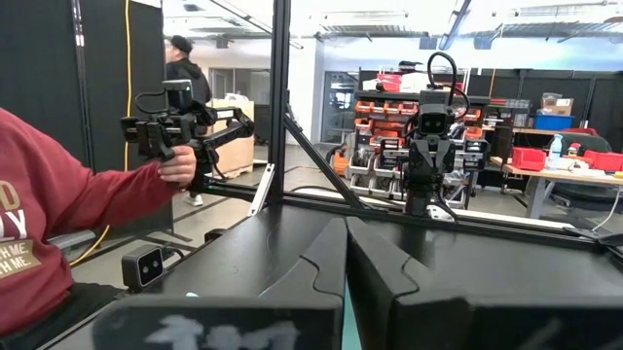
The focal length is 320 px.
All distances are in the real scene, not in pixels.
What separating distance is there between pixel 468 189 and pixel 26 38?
281.3 cm

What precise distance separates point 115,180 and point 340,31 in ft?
15.73

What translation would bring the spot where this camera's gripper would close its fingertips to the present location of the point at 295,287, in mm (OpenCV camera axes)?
(-14, 3, -49)

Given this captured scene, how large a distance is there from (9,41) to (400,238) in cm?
213.4

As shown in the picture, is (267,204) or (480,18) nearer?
(267,204)

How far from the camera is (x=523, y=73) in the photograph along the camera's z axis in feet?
12.34

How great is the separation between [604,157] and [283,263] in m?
2.61

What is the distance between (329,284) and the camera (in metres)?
0.06

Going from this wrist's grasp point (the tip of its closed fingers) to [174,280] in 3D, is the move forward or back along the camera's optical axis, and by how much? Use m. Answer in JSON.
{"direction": "forward", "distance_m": 0.338}

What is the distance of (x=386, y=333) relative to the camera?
62 mm

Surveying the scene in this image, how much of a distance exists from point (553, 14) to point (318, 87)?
3.11 metres

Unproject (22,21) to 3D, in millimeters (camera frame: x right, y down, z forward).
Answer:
(-1500, -802, 1620)

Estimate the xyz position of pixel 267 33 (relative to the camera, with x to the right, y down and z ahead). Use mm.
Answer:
(-699, -2203, 4826)

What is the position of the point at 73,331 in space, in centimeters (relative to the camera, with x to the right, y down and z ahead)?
(-26.1, 16.9, 34.0)

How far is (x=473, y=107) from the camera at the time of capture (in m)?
2.13

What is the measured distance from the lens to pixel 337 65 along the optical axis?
16.326ft

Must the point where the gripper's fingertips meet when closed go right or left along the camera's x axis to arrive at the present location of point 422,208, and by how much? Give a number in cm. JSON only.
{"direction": "right", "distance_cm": 24.8}

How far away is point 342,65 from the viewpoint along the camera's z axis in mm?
4965

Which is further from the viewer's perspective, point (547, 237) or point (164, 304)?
point (547, 237)

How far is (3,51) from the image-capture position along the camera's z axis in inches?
62.50

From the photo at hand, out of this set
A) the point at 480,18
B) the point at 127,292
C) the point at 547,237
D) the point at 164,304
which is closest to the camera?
the point at 164,304

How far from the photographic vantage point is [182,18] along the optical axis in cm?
458.6

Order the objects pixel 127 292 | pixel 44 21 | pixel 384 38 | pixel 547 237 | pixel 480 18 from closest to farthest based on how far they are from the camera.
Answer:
pixel 127 292 → pixel 547 237 → pixel 44 21 → pixel 480 18 → pixel 384 38

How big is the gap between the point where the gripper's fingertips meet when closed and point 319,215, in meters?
0.65

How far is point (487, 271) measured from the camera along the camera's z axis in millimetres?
529

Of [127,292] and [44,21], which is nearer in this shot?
[127,292]

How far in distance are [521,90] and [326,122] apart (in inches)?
103.38
